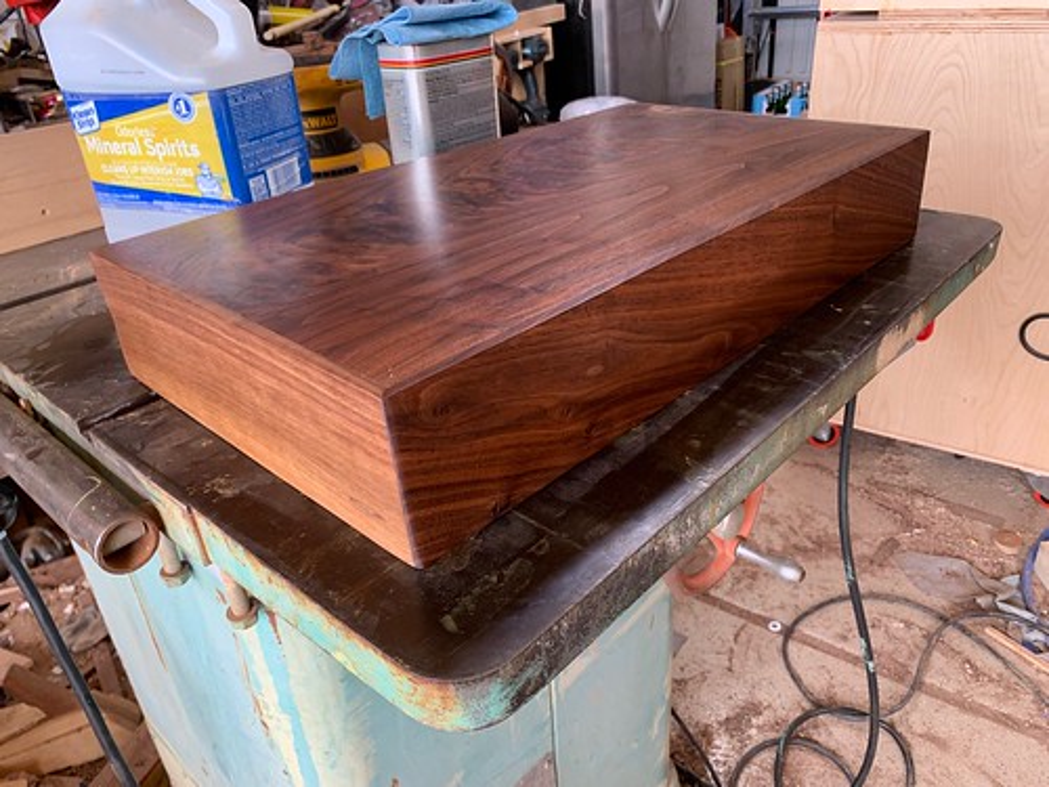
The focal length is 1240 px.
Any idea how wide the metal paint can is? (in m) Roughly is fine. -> Approx. 0.2 metres.
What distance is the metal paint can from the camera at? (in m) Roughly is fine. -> Approx. 1.8 metres.
